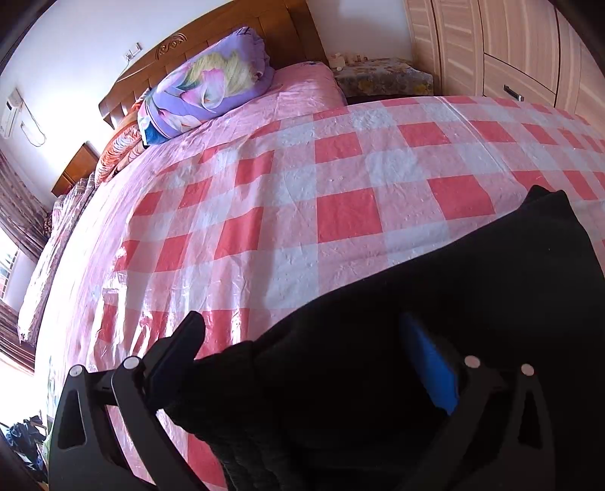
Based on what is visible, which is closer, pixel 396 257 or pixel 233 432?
pixel 233 432

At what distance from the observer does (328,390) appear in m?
0.093

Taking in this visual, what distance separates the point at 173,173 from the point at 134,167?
2.680ft

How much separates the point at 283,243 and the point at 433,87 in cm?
131.1

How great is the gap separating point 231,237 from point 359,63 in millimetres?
1441

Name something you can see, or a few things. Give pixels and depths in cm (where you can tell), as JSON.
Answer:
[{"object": "purple printed pillow", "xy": [208, 94], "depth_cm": 74.3}, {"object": "wooden headboard", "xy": [200, 36]}, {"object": "bedside stand", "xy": [381, 77], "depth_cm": 92.0}, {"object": "bed", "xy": [340, 211], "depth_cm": 20.8}, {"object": "pale wooden wardrobe", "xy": [502, 49]}]

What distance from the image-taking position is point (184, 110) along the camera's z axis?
2.584 feet

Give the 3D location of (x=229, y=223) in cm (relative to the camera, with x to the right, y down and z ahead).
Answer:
(-8.0, -3.0, 25.1)

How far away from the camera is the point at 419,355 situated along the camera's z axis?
7.9 centimetres

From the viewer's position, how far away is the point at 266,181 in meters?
0.266

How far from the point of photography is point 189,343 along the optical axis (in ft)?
0.280

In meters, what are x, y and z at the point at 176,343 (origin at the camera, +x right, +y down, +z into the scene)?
(-0.048, 0.036, 0.076)

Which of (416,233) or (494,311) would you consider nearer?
(494,311)

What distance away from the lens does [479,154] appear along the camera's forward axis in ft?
0.630

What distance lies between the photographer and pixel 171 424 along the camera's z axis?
141mm

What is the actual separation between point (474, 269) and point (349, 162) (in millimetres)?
175

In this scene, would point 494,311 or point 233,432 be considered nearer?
point 233,432

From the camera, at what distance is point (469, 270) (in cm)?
11.0
